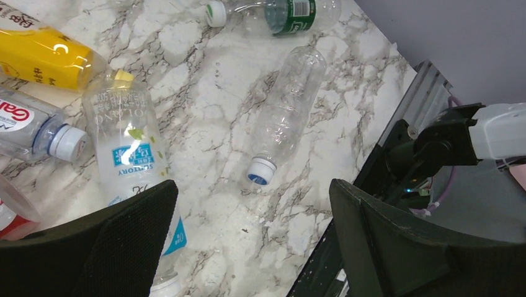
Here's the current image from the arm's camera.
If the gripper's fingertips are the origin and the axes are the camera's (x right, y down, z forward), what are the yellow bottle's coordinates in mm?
(-196, -105, 96)
